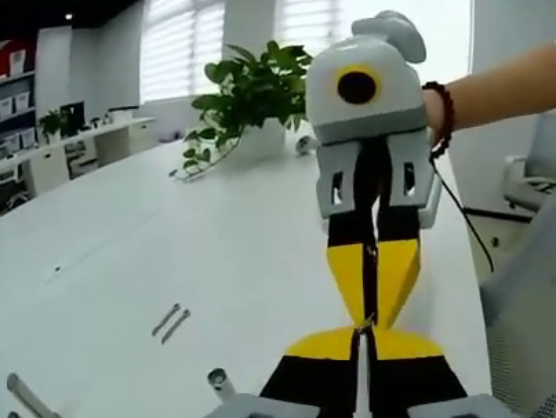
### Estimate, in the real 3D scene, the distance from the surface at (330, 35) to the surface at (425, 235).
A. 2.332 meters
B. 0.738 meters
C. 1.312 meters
A

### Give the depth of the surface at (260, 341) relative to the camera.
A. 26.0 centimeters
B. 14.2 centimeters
A

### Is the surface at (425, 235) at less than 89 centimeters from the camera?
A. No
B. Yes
B

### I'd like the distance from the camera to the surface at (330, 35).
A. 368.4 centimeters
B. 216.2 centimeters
B

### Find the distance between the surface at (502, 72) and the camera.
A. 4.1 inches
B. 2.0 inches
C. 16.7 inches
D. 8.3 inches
D

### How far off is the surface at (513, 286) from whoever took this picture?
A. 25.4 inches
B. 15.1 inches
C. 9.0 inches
C

